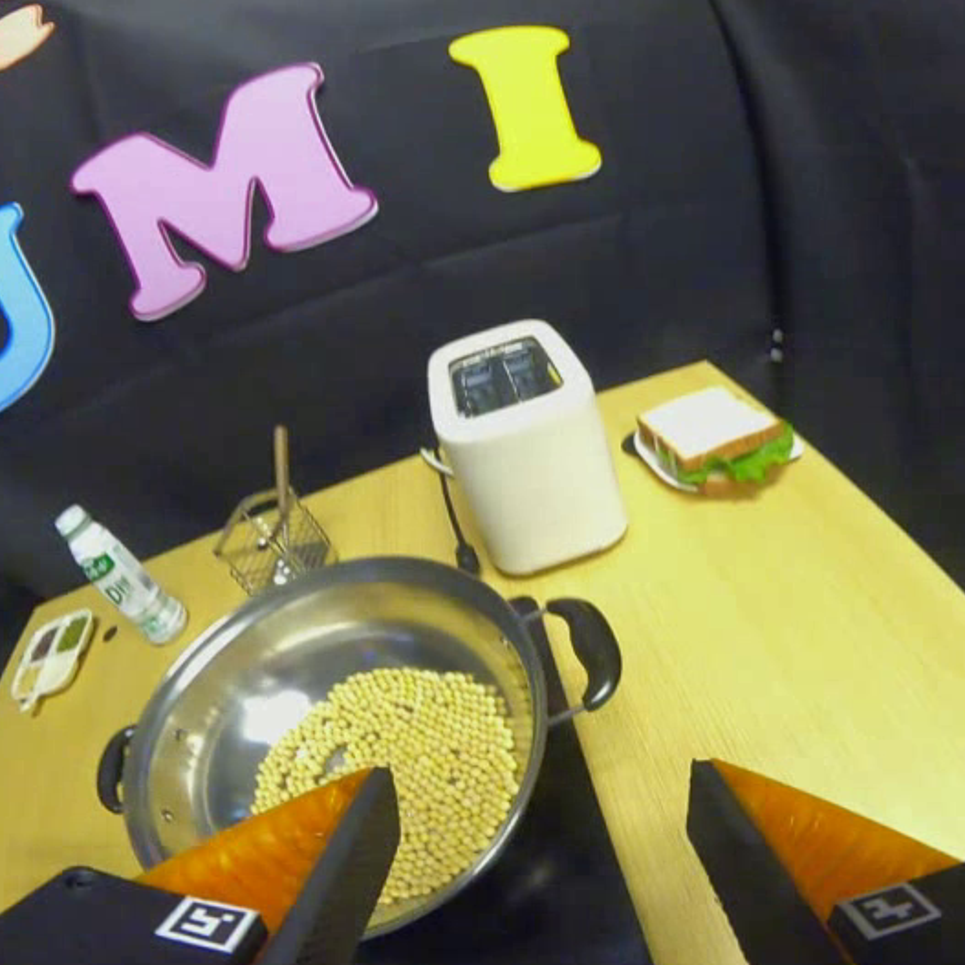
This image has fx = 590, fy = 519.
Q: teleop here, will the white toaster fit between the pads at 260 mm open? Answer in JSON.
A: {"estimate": true}
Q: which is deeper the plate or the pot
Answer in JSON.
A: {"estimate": "plate"}
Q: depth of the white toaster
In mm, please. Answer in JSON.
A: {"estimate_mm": 425}
